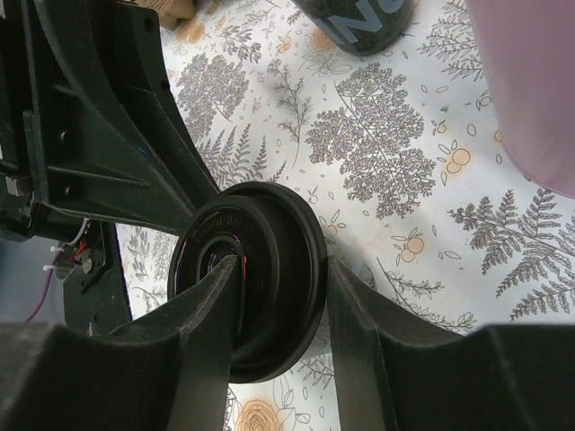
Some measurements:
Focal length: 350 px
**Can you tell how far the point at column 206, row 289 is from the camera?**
105 mm.

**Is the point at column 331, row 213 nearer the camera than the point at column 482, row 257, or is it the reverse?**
The point at column 482, row 257.

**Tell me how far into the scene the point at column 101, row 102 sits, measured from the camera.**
158 mm.

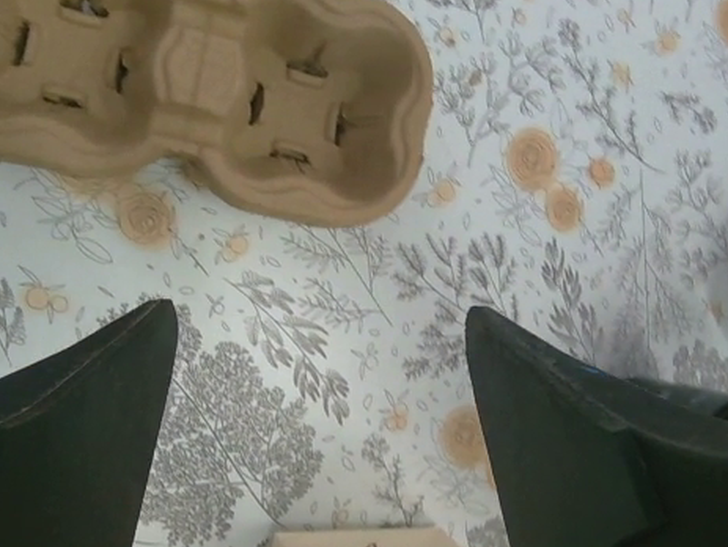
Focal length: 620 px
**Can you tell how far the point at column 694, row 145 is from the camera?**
450 mm.

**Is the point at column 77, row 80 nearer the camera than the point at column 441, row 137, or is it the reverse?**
The point at column 77, row 80.

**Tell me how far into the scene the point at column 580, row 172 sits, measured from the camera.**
417 mm.

